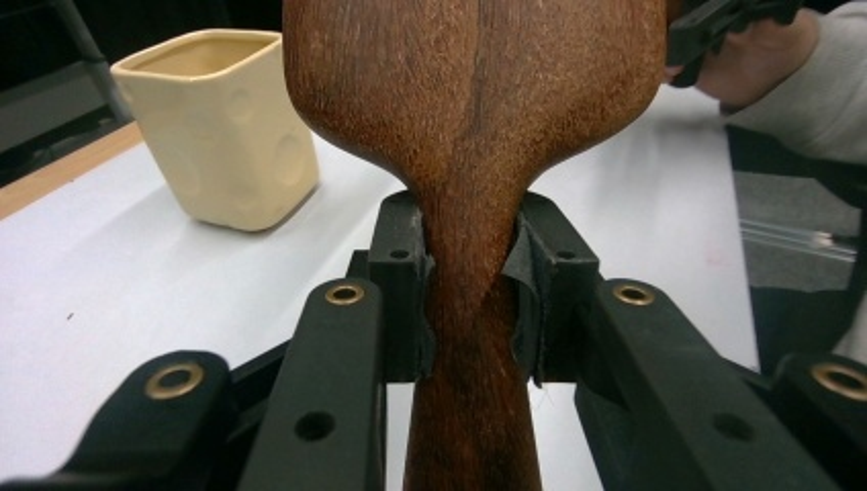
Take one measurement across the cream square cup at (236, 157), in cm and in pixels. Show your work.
Physical span ≈ 13.6 cm
Opposite edges: (188, 33), (263, 227)
Span in pixels = √((263 - 188)² + (227 - 33)²) = 208 px
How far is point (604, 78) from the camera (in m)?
0.092
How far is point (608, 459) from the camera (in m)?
0.070
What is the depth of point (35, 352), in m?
0.237
